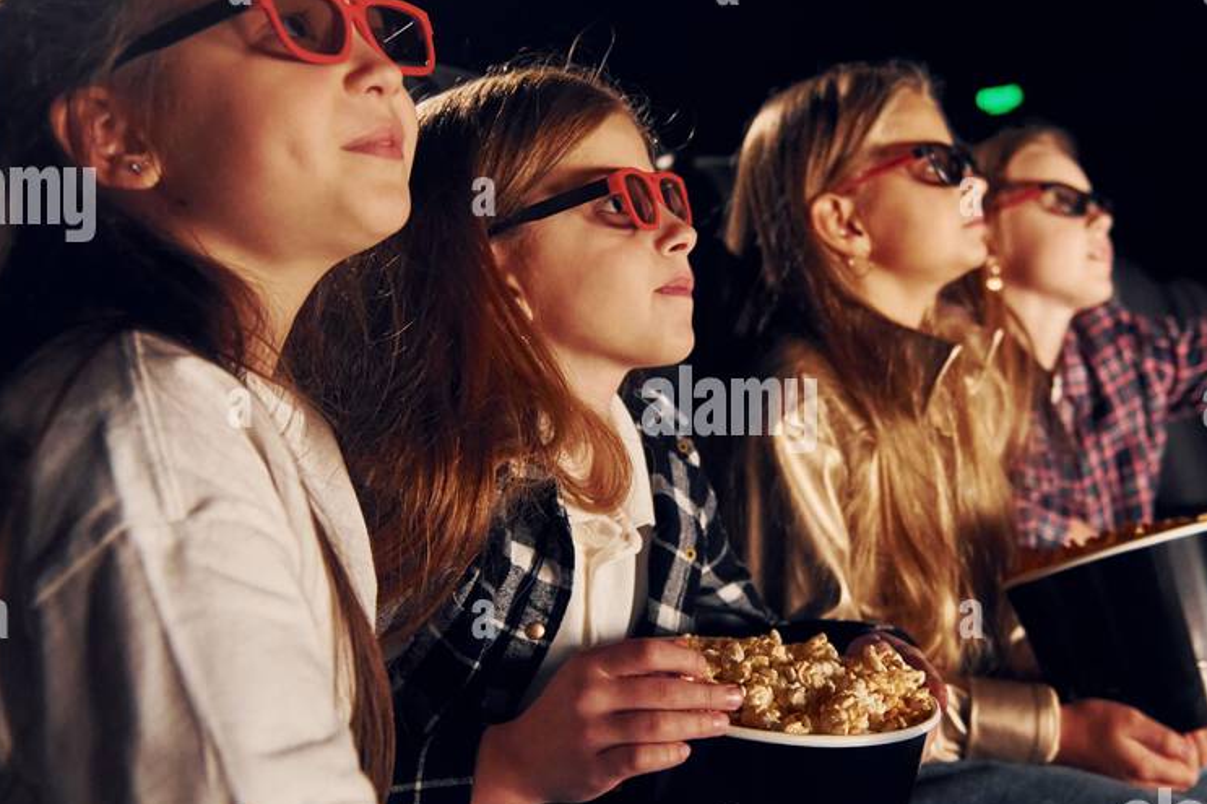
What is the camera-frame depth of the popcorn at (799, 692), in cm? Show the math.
Opposite edges: (713, 679), (935, 686)
True span across the line of sight: about 10.6 cm
Span in the image = sqrt((935 - 713)^2 + (686 - 679)^2) = 222 px
Focal length: about 1630 px
Distance from the camera = focal length * true span / span in the image = 1630 * 10.6 / 222 = 77.8 cm
